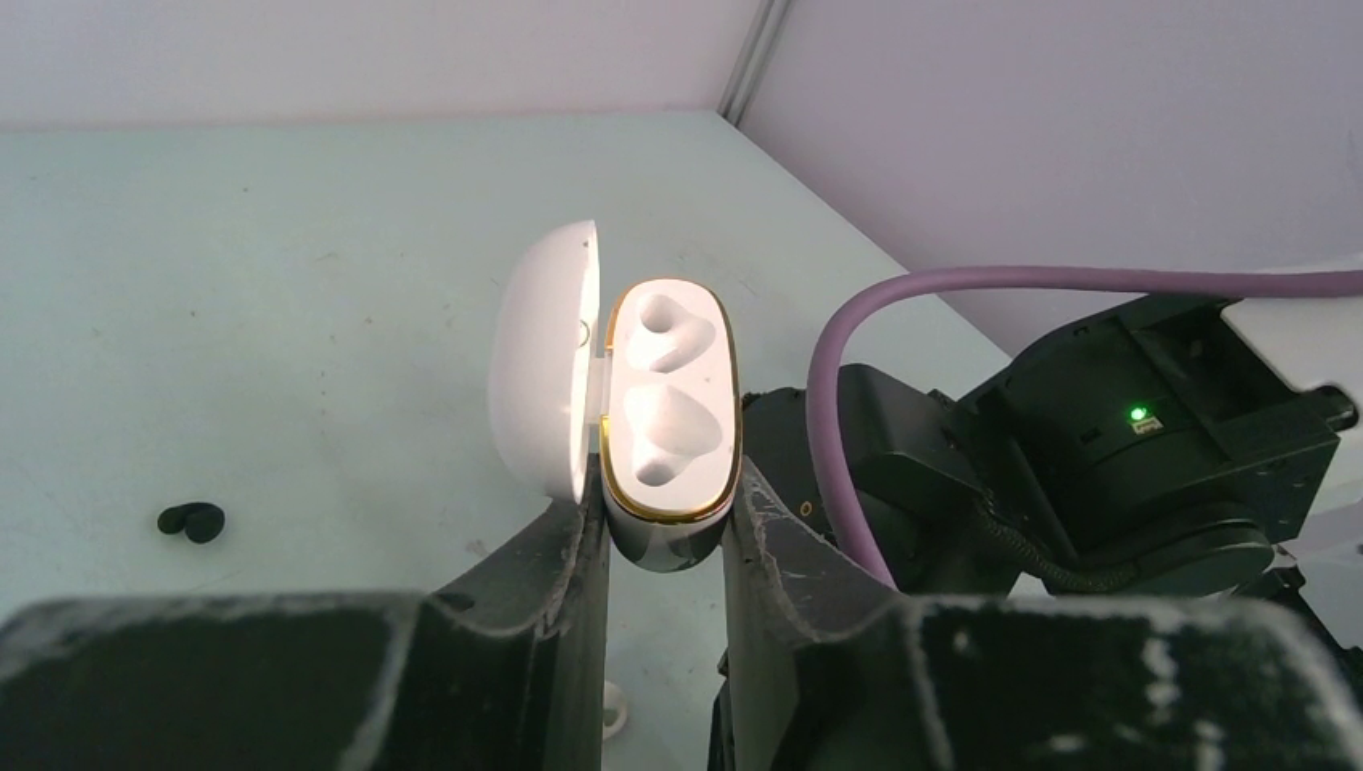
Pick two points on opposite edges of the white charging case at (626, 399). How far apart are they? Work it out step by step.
Actual size ≈ 4.3 cm
Edges: (497, 325), (738, 464)
Size in pixels = √((738 − 497)² + (464 − 325)²) = 278 px
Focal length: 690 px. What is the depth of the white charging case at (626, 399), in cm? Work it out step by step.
Depth = focal length × actual size / size in pixels = 690 × 4.3 / 278 = 10.7 cm
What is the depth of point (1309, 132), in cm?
57.0
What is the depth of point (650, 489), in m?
0.10
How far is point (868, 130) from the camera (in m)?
0.84
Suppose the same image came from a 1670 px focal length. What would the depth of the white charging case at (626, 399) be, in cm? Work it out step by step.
Depth = focal length × actual size / size in pixels = 1670 × 4.3 / 278 = 25.8 cm
